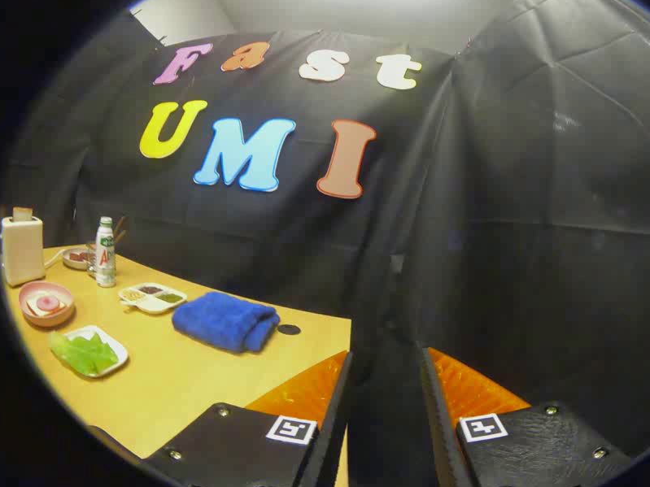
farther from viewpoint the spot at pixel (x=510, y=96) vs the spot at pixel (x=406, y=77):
the spot at pixel (x=406, y=77)
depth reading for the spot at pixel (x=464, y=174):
59 centimeters
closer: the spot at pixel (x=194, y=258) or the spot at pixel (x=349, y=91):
the spot at pixel (x=349, y=91)
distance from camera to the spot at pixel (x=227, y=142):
81 centimeters
